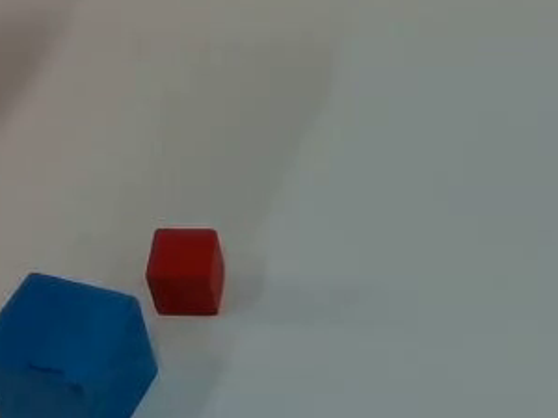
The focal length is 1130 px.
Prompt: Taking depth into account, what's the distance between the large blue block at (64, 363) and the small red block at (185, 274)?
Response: Approx. 85 millimeters

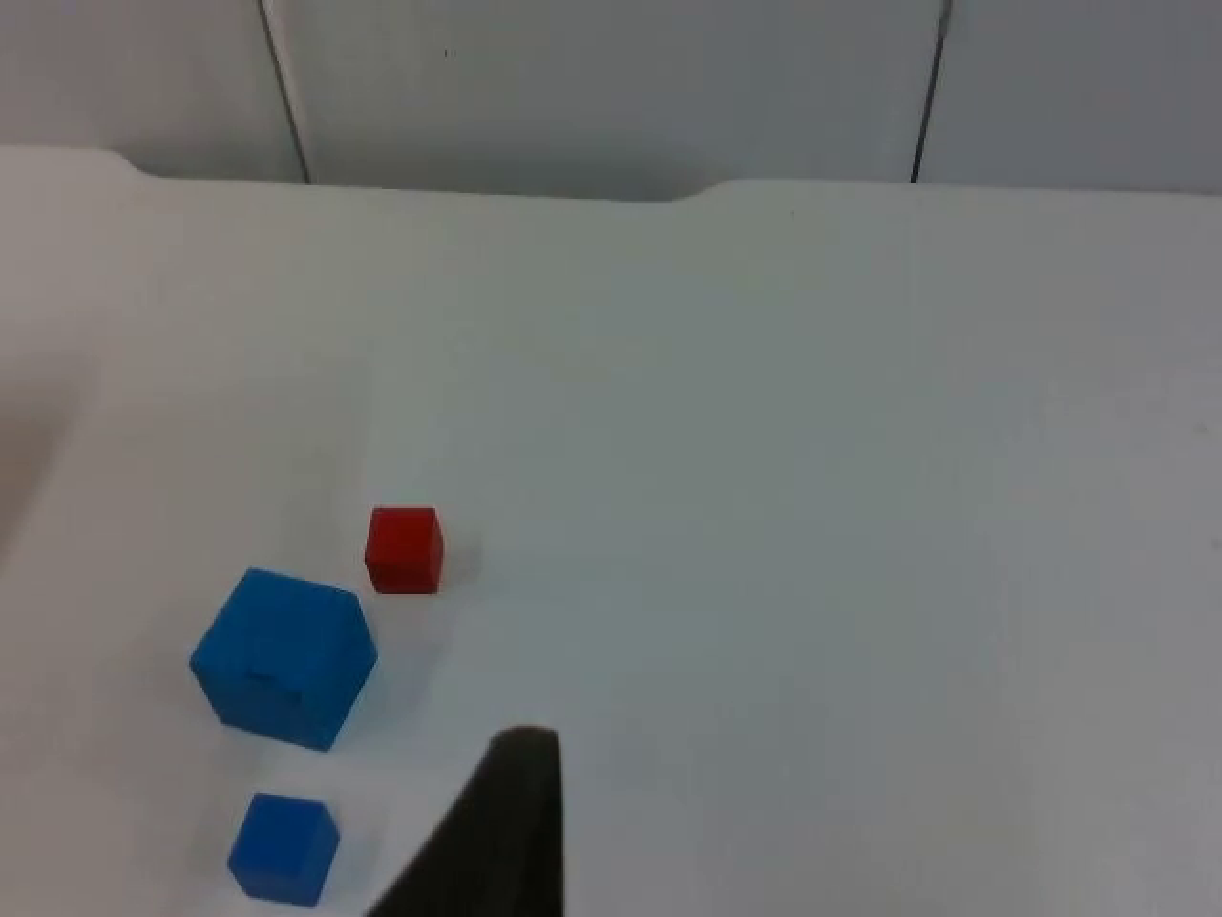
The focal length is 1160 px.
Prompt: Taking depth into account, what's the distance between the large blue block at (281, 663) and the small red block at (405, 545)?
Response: Approx. 88 millimeters

